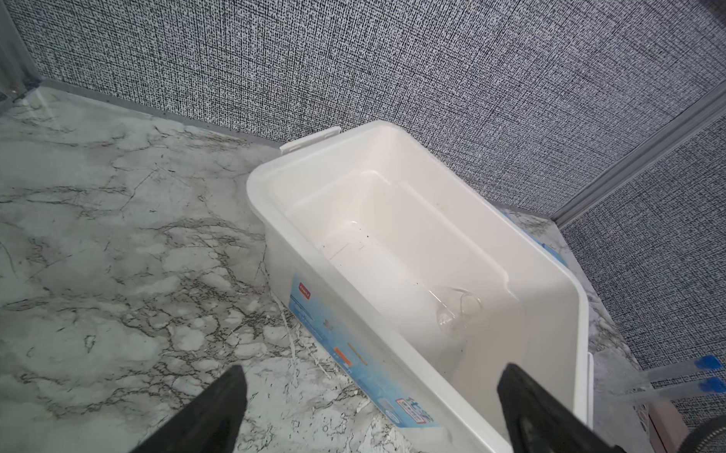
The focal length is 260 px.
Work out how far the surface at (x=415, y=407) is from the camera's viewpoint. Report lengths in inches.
I'd estimate 8.8 inches.

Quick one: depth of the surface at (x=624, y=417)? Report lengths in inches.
Somewhere near 16.5 inches.

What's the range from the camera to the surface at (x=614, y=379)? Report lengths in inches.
I'd say 18.0 inches.

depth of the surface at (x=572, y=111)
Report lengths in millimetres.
It's roughly 543 millimetres from the lens.

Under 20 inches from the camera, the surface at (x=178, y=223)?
Yes

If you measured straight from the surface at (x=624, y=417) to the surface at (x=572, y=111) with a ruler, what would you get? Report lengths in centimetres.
Roughly 55.3 centimetres.

